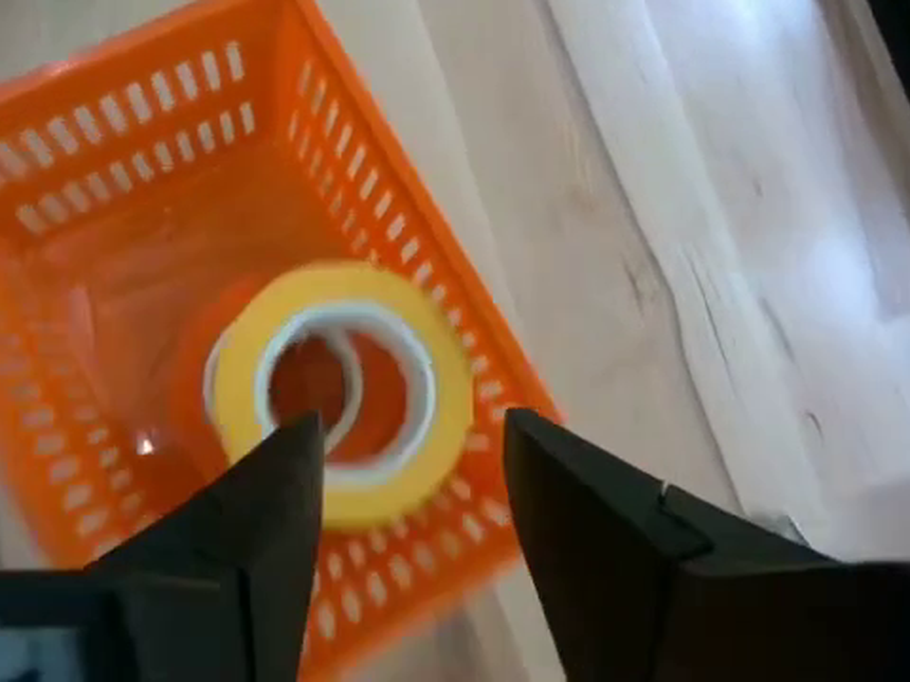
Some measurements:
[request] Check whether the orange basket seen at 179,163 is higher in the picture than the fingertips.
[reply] yes
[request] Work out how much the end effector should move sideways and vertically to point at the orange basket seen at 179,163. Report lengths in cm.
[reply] 6.6 centimeters to the left, 4.0 centimeters up
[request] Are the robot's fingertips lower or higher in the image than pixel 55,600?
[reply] higher
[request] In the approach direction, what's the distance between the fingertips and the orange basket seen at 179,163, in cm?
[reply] around 9.5 centimeters
